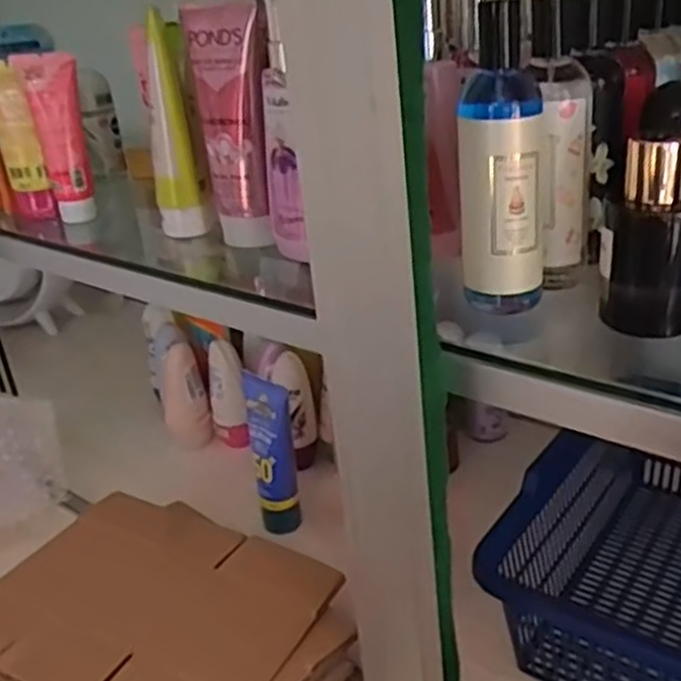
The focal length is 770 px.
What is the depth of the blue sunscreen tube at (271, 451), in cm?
62.5
